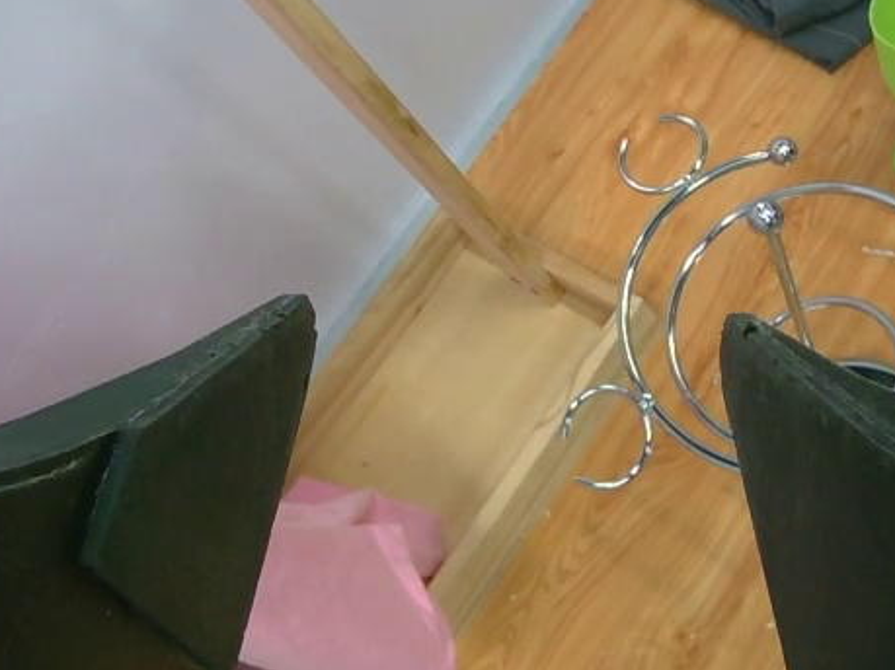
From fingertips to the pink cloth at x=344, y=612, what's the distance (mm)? 274 mm
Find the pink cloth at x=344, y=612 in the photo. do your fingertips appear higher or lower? higher
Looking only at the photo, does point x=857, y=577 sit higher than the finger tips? no
